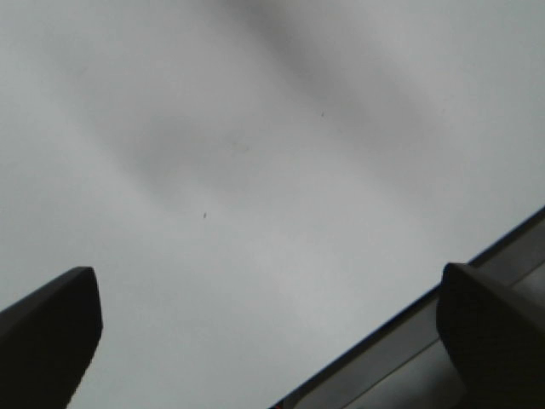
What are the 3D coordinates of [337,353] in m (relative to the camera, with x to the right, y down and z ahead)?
(0.041, 0.102, 0.258)

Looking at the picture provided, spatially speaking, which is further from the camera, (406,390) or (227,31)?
(406,390)

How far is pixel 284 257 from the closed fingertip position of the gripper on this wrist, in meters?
0.126

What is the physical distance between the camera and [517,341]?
8.8 centimetres

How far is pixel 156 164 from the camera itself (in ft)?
0.744

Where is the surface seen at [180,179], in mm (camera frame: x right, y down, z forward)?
(-50, -4, 232)

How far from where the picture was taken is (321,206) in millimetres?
242

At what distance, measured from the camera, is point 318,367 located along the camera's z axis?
0.851ft

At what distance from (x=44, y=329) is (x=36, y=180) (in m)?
0.150

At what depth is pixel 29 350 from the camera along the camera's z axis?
0.087 meters

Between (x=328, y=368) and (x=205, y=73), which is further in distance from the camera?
(x=328, y=368)

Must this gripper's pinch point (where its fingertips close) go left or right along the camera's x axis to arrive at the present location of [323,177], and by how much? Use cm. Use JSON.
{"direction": "right", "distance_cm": 3.0}

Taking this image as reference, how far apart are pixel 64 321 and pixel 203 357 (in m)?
0.162

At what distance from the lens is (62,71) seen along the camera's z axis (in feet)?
0.694

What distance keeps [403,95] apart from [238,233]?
120mm

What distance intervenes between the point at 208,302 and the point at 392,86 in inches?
6.36

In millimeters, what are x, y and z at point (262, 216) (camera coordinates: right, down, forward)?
(-5, 17, 241)

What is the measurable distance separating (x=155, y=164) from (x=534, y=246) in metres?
0.220

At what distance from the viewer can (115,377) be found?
24.3cm

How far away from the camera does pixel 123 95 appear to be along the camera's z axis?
21.8cm

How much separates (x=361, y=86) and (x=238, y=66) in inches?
2.66

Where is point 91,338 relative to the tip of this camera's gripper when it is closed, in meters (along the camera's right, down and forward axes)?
(-0.048, 0.009, -0.006)

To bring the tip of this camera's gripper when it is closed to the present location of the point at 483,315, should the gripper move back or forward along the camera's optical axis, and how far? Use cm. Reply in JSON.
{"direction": "back", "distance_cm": 2.1}

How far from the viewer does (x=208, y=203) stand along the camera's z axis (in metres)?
0.236
